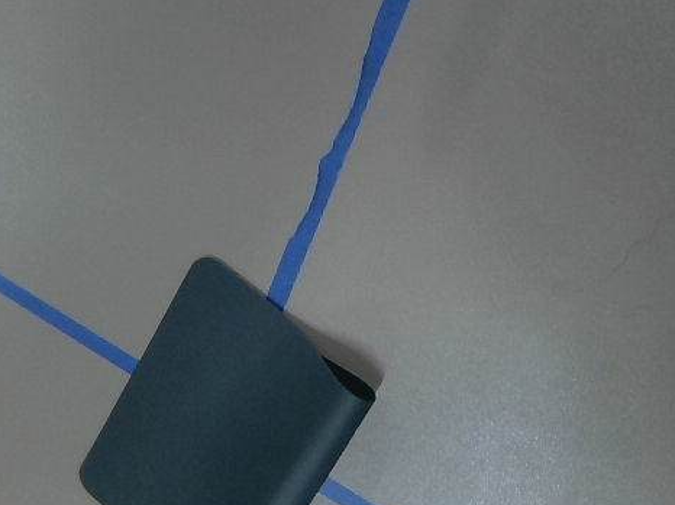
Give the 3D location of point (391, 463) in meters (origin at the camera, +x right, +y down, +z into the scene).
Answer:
(0.024, 0.095, 0.301)

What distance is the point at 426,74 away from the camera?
0.257m

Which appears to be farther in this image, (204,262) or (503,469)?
(204,262)

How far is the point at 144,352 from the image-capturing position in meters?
0.338

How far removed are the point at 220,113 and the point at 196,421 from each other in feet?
0.481

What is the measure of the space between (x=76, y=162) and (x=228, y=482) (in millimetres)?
170

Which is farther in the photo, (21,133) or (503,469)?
(21,133)

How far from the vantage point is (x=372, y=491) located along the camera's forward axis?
1.010 feet

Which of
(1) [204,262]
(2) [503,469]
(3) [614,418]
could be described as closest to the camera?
(3) [614,418]

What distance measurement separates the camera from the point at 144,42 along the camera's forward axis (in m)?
0.300

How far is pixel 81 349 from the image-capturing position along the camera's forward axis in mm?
354

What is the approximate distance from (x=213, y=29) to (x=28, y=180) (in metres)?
0.132

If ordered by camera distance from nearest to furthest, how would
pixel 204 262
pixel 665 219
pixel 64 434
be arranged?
pixel 665 219
pixel 204 262
pixel 64 434

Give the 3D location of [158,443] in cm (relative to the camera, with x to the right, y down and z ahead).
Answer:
(-8.9, 9.5, 33.9)

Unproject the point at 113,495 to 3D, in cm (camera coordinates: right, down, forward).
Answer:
(-11.7, 12.8, 35.8)

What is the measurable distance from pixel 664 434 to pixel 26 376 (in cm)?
31.9

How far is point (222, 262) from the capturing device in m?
0.310

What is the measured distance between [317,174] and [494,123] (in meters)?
0.077

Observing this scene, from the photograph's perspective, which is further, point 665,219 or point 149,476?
point 149,476

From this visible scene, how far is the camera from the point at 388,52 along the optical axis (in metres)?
0.260

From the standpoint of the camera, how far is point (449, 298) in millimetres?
273

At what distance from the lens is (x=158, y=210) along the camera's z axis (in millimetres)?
317

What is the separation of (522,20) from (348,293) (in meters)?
0.130
